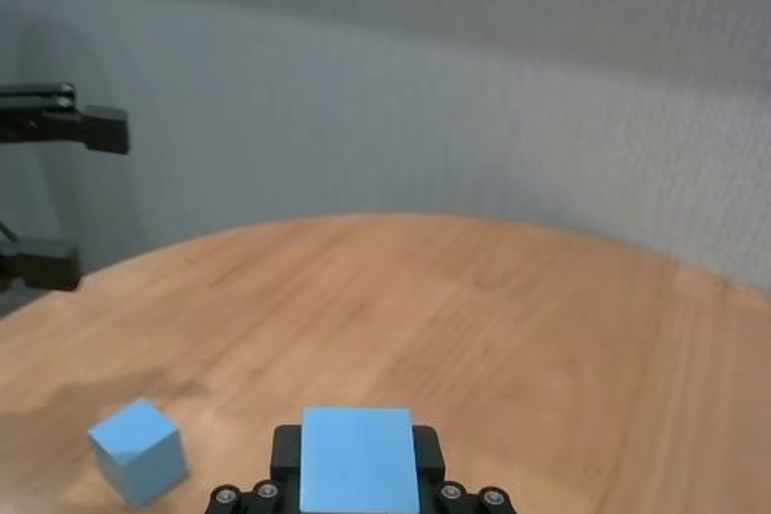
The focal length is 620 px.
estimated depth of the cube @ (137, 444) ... 27.1cm.
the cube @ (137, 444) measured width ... 3.9cm.
